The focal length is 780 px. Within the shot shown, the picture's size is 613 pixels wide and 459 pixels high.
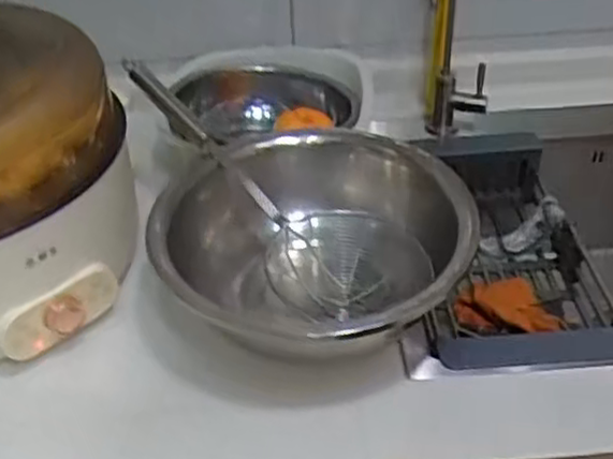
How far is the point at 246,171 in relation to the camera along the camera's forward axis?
76.5 cm

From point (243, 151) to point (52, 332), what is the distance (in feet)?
0.80

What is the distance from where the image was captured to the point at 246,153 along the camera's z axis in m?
0.76

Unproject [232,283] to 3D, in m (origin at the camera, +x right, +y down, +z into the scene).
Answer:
(-0.067, 0.049, 0.707)

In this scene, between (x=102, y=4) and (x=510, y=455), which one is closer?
(x=510, y=455)

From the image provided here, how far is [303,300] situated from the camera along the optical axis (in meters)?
0.76

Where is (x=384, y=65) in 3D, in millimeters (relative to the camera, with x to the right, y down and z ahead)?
(100, -209, 995)

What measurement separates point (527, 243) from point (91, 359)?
1.670 ft

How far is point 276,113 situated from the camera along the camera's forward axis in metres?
0.95

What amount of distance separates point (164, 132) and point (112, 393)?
12.22 inches

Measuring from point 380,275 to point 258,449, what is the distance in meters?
0.24

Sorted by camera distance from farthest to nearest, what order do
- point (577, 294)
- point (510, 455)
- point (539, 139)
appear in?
1. point (539, 139)
2. point (577, 294)
3. point (510, 455)

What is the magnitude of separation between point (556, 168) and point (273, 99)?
36.8 centimetres

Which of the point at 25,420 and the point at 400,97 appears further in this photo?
the point at 400,97

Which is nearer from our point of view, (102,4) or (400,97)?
(400,97)

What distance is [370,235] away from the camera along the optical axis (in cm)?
77.8

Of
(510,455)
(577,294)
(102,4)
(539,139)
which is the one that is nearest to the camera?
(510,455)

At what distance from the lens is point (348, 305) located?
0.75 meters

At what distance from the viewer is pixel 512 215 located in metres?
1.02

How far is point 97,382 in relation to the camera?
66.9 cm

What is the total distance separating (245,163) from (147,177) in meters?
0.27

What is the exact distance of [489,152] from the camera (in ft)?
3.13

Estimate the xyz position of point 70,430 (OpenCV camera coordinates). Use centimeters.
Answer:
(-18.8, 16.0, 62.0)
